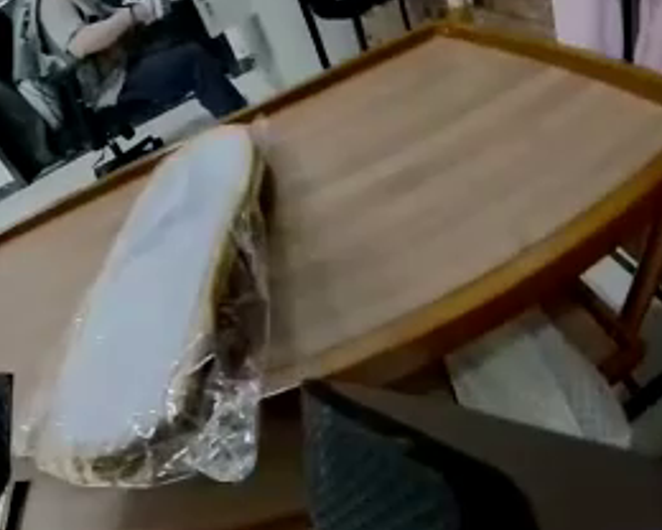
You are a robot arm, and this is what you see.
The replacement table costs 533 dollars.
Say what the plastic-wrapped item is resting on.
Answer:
It is resting on the wooden surface.
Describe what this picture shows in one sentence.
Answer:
A long, rounded white item in clear plastic lies on a wooden surface with a raised rim, with a seated person partly visible in the background.
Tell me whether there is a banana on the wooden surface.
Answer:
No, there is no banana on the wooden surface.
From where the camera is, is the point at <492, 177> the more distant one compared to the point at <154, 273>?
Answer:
Yes.
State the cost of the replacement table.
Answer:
The replacement table costs 533 dollars.
